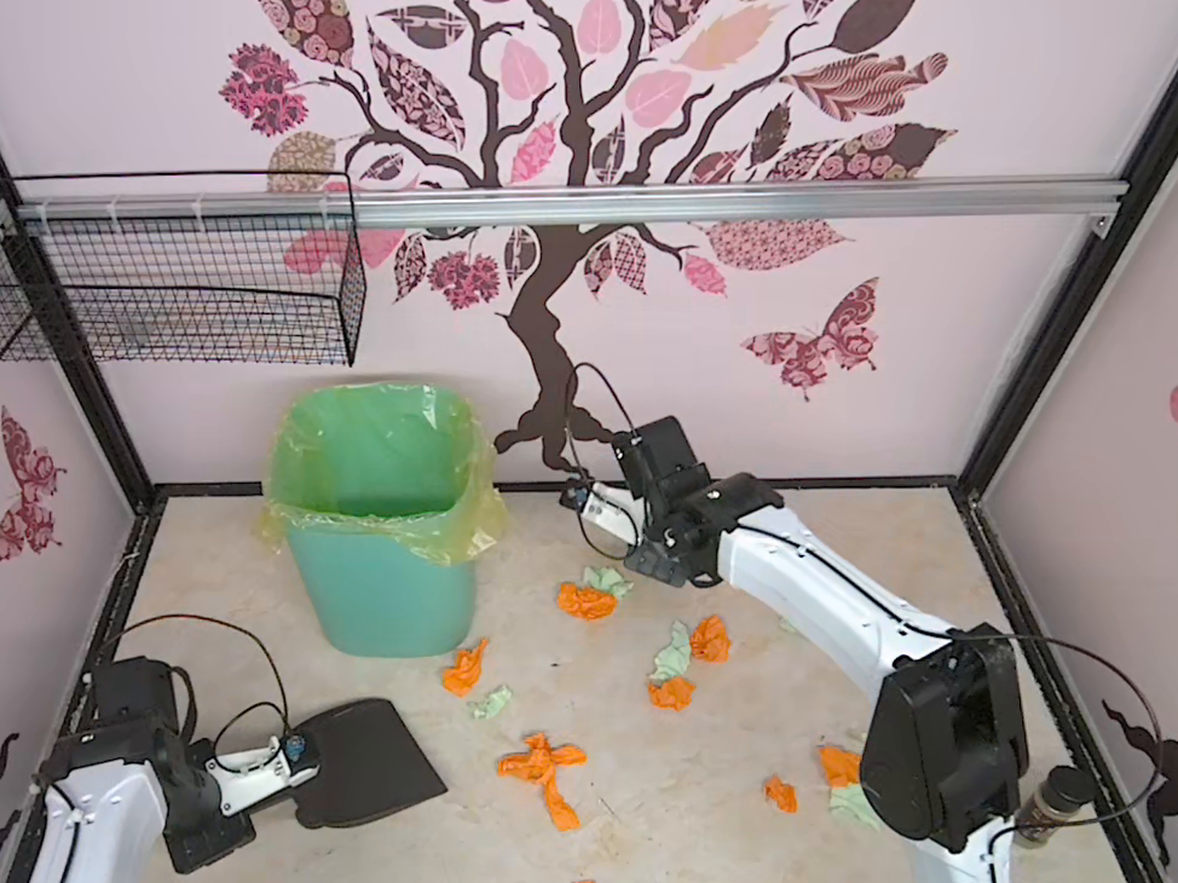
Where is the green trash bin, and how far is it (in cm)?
(383, 495), 102.9 cm
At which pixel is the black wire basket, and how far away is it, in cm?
(288, 290), 81.9 cm
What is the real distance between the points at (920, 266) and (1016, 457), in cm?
31.5
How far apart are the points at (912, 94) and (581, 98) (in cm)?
33.0
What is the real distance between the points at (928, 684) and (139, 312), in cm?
96.9
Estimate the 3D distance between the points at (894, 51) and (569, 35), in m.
0.315
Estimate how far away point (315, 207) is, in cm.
92.2
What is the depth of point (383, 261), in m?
1.012
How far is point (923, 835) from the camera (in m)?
0.571
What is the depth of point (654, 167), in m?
0.938
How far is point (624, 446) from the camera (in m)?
0.777
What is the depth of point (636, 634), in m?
1.076
